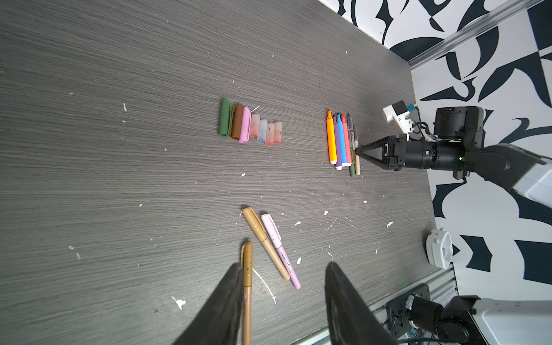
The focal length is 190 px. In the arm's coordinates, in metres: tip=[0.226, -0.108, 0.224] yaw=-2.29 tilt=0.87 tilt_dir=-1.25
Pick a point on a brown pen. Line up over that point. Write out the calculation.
Brown pen: at (250, 214)
Where the gripper would land: (201, 238)
Offset right in the image ≈ 0.067 m
Offset up in the image ≈ 0.031 m
Image right, in the arm's axes = (cos(yaw), sin(yaw)) = (cos(-2.29), sin(-2.29)) = (-0.659, -0.752)
Image up, in the arm's axes = (-sin(yaw), cos(yaw)) = (0.752, -0.659)
Move = offset right × image right + offset up × image up = 0.067 × (-0.659, -0.752) + 0.031 × (0.752, -0.659) = (-0.021, -0.071) m
Target = tip + move = (0.226, -0.108) + (-0.021, -0.071) = (0.205, -0.179) m
Length of the move = √((-0.021)² + (-0.071)²) = 0.074 m
Lined up already (within 0.02 m)? 0.074 ≥ 0.02, so no
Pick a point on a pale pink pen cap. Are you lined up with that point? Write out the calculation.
Pale pink pen cap: at (246, 119)
Where the gripper would land: (201, 238)
Offset right in the image ≈ 0.050 m
Offset up in the image ≈ 0.178 m
Image right, in the arm's axes = (cos(yaw), sin(yaw)) = (cos(-2.29), sin(-2.29)) = (-0.659, -0.752)
Image up, in the arm's axes = (-sin(yaw), cos(yaw)) = (0.752, -0.659)
Move = offset right × image right + offset up × image up = 0.050 × (-0.659, -0.752) + 0.178 × (0.752, -0.659) = (0.101, -0.155) m
Target = tip + move = (0.226, -0.108) + (0.101, -0.155) = (0.327, -0.263) m
Length of the move = √(0.101² + (-0.155)²) = 0.185 m
Lined up (within 0.02 m)? 0.185 ≥ 0.02, so no
